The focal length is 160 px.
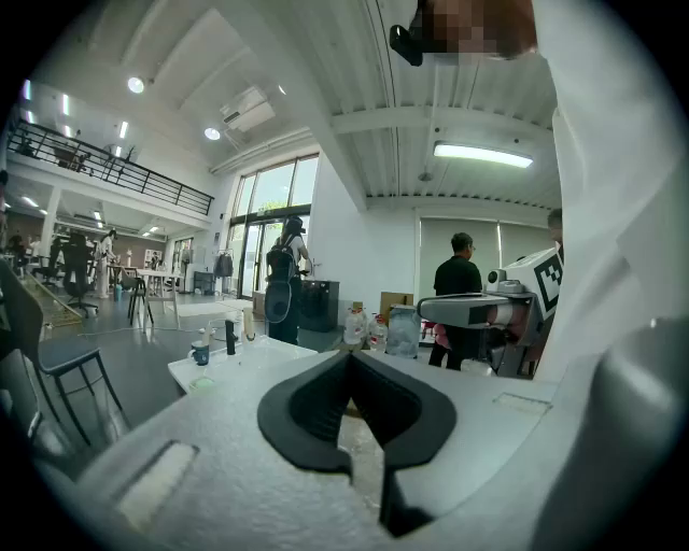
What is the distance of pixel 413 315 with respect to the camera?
238.9 centimetres

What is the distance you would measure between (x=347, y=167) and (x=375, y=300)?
2.361 m

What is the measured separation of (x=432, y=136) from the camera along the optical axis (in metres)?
1.285

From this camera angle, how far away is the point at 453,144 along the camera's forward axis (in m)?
1.177

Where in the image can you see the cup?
[200, 352]

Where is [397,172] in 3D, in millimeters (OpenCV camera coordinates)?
(810, -1561, 2268)

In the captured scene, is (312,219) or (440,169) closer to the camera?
(440,169)

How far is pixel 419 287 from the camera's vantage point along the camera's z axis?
2.926 metres

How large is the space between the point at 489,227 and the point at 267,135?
6.731m

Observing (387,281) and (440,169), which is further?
(387,281)

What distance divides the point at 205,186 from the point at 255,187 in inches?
91.48

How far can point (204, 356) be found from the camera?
0.511 m

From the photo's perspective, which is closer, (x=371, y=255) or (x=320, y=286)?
(x=320, y=286)

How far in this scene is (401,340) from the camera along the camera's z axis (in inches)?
94.92

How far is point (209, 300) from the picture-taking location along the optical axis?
3649mm

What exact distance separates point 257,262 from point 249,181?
3.238 meters

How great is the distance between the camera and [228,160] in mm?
4309

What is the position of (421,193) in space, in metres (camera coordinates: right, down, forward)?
(1.443, -1.510, 2.786)
